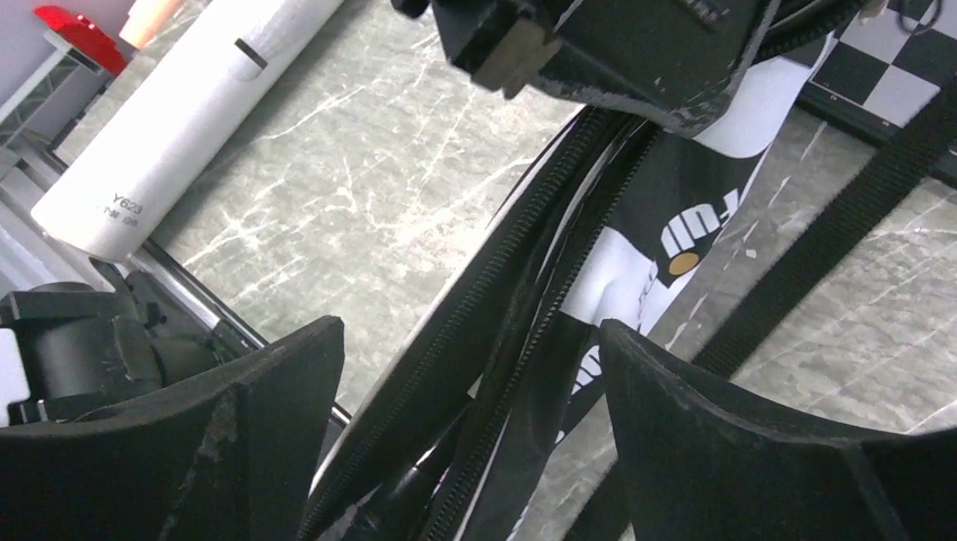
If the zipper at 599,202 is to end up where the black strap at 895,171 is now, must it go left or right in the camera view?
Right.
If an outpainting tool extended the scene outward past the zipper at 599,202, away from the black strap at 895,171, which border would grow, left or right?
Left.
